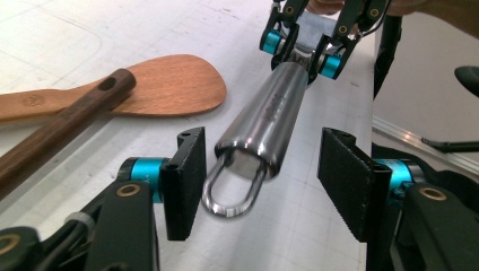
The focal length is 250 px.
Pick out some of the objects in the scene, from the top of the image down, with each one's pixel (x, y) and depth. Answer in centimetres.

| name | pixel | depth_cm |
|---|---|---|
| wooden spatula | [181, 84] | 21.8 |
| dark brown wooden handle | [23, 160] | 13.6 |

